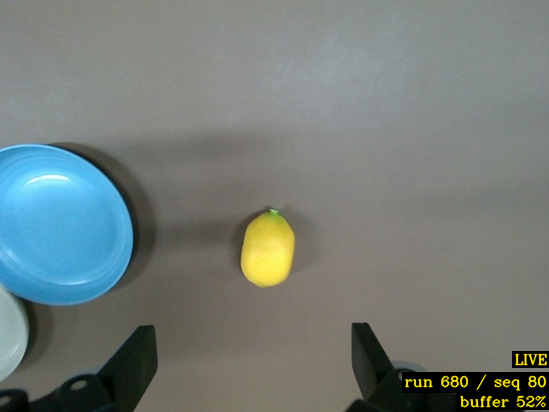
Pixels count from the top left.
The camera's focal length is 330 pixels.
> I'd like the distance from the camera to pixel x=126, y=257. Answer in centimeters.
around 39.7cm
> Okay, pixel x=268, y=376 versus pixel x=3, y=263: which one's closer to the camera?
pixel x=3, y=263
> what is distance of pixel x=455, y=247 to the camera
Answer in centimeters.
around 41.7cm
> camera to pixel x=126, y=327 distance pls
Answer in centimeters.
around 45.0cm
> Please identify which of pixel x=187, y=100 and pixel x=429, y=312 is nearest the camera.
pixel x=187, y=100
